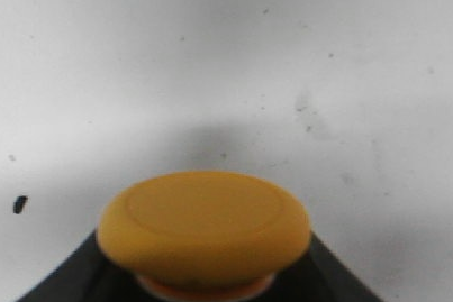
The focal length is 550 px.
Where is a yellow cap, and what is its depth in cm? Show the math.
Location: (204, 228)
Opposite edges: (98, 231), (310, 231)
Apparent size = 310 - 98 = 212 px
Real size ≈ 3.9 cm
Distance = focal length * real size / apparent size = 550 * 3.9 / 212 = 10.1 cm
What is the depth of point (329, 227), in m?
0.162
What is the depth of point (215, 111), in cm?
15.5
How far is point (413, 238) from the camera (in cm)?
16.3
